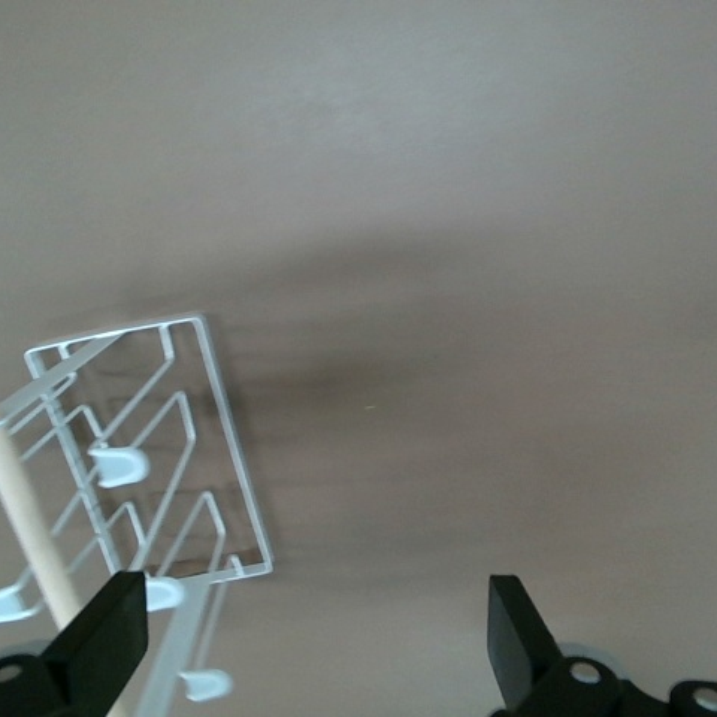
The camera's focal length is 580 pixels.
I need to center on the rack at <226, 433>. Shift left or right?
left
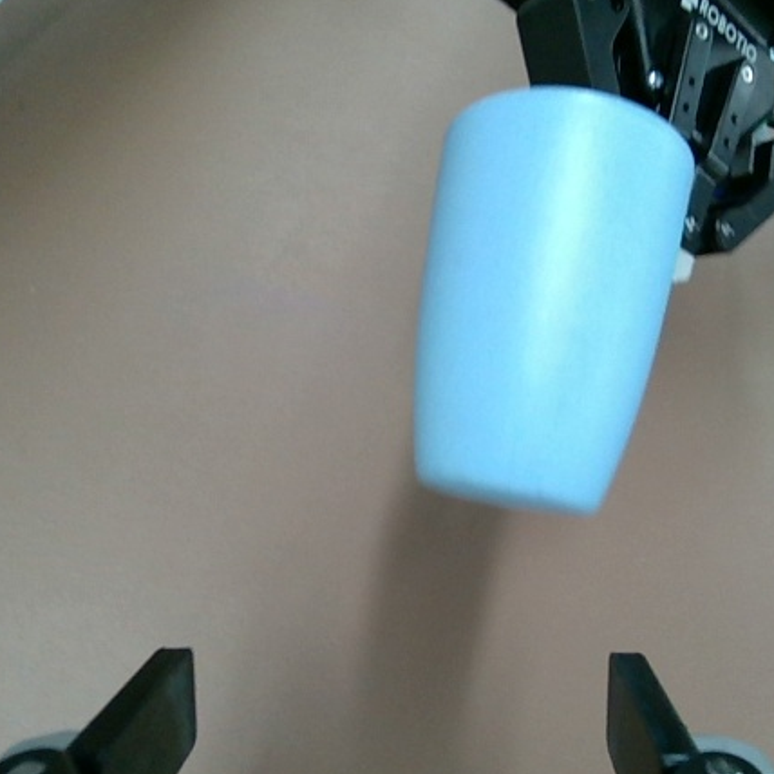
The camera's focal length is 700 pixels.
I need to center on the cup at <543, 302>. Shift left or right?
right
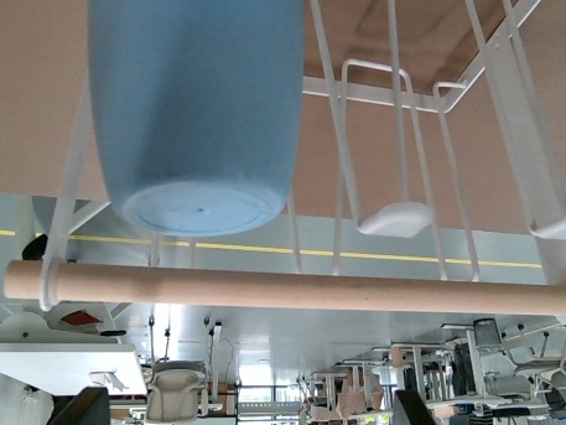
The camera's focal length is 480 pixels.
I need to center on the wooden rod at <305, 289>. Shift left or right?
right
